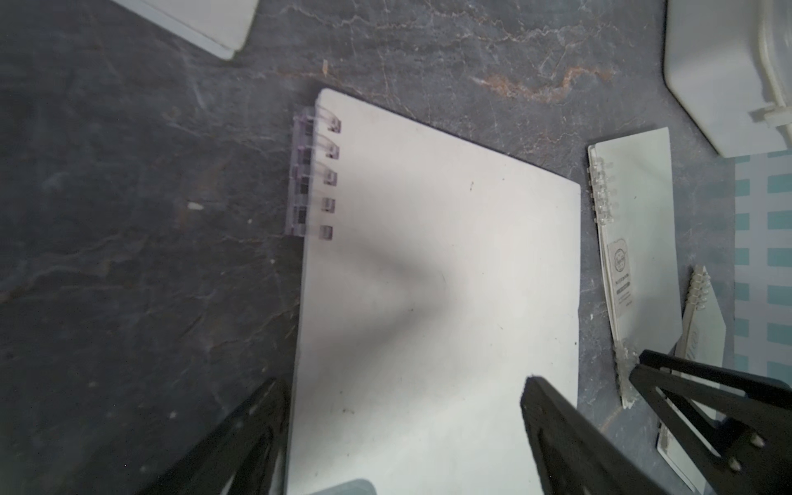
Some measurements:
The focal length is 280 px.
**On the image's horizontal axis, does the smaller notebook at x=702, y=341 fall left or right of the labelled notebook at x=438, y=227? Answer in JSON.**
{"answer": "right"}

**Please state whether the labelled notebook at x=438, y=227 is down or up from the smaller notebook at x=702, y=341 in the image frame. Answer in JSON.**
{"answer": "up"}

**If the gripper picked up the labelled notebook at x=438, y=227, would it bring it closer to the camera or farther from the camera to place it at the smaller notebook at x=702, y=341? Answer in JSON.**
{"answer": "farther"}

